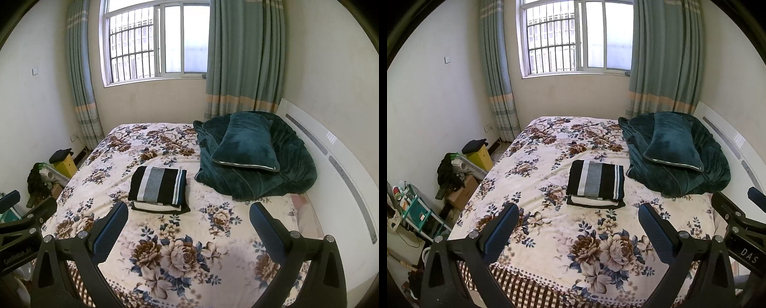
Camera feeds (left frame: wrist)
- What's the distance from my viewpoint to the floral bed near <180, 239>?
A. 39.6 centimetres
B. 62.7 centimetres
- B
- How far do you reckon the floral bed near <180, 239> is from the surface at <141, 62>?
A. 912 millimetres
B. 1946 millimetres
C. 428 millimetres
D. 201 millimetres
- B
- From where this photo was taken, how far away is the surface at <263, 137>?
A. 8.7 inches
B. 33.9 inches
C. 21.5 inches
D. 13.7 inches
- B
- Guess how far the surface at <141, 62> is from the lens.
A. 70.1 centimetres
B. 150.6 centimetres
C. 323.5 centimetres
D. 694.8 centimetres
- B
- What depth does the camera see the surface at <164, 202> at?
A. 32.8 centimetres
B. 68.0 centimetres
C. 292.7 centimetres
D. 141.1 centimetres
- B
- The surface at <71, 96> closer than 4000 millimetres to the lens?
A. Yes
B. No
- A
